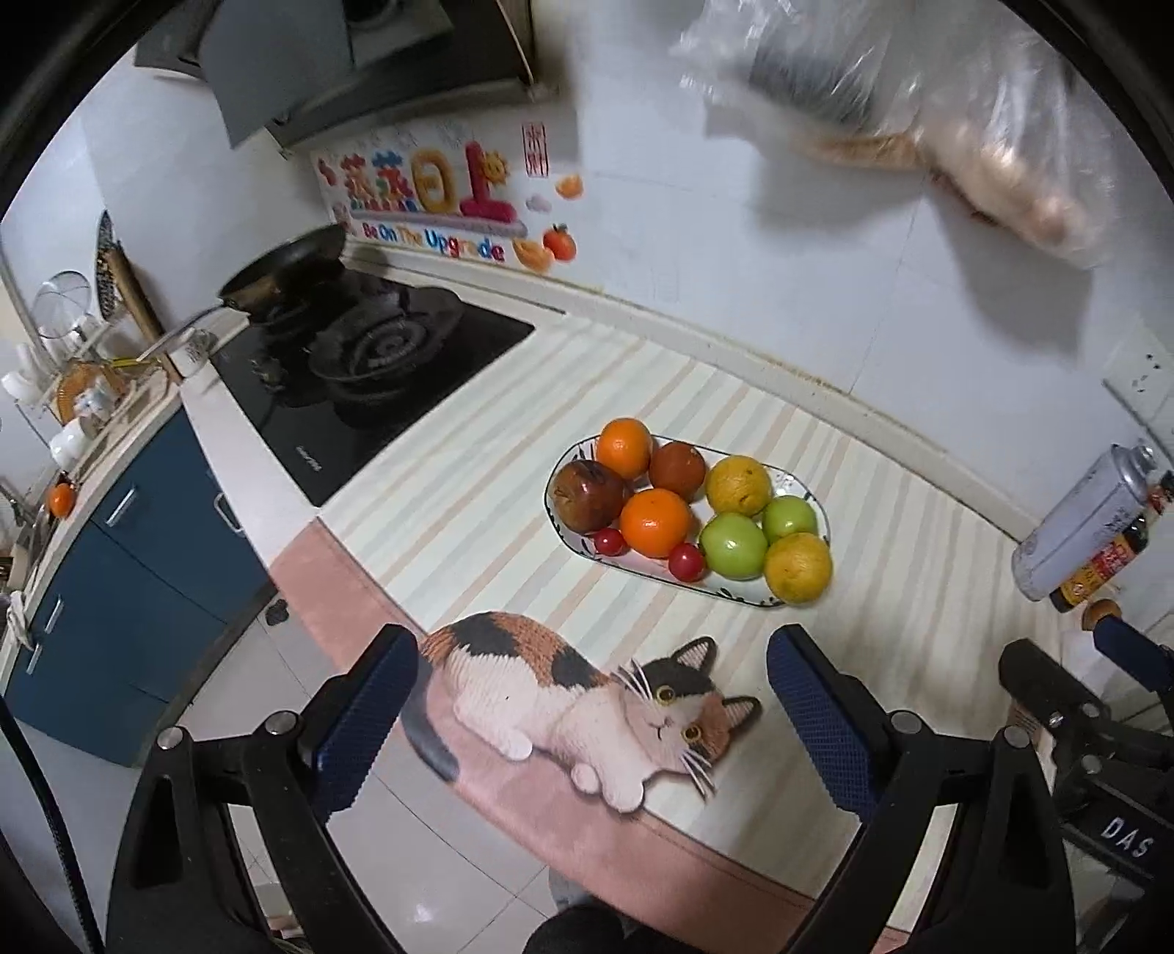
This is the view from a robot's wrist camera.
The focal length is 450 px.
[INFO] the reddish-brown fruit or the cat-shaped mat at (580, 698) nearer camera: the cat-shaped mat
[INFO] the dark red apple width across: 68 mm
[INFO] more distant of the oval fruit plate / the pan: the pan
[INFO] the striped worktop range from camera: 461 mm
[INFO] viewer distance to the dark red apple: 385 mm
